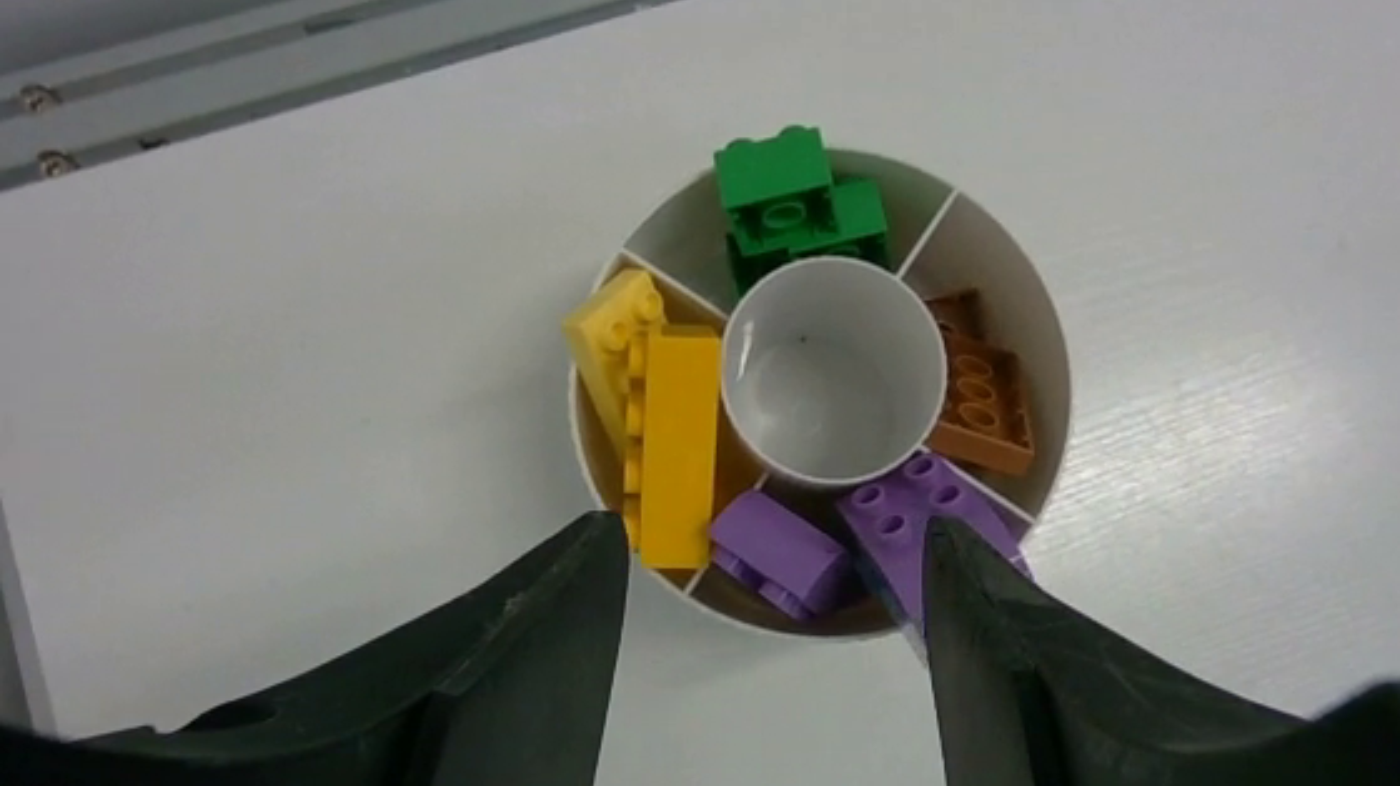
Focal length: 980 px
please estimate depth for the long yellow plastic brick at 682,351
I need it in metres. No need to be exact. Measured from the camera, the long yellow plastic brick at 682,351 is 0.26 m away.
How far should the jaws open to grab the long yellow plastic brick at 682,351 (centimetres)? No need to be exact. From the image, the width of the long yellow plastic brick at 682,351 is estimated at 2 cm.
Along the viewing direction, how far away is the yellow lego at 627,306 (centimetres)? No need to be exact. From the lens, the yellow lego at 627,306 is about 28 cm away.
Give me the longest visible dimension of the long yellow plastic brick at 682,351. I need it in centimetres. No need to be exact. The length of the long yellow plastic brick at 682,351 is about 6 cm.
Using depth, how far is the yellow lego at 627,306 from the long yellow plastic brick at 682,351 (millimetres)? Taking depth into account, the yellow lego at 627,306 and the long yellow plastic brick at 682,351 are 36 mm apart.
